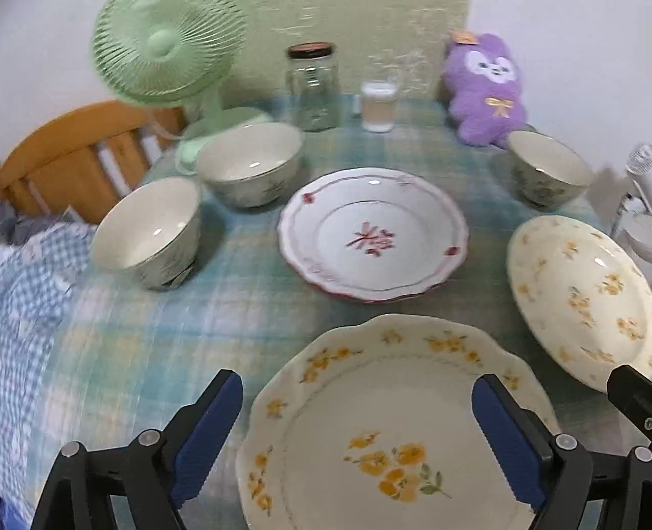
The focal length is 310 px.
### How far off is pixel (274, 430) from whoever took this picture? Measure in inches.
Roughly 7.1 in from the viewpoint.

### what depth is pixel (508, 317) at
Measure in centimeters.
24.4 cm or so.

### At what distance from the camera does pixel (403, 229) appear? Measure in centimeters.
Looks like 31.0 cm.

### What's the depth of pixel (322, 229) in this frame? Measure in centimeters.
I'd estimate 31.6 cm.

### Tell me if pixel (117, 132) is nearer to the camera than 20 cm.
No.

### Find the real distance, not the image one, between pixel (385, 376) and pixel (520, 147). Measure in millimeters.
Somewhere around 338 mm.

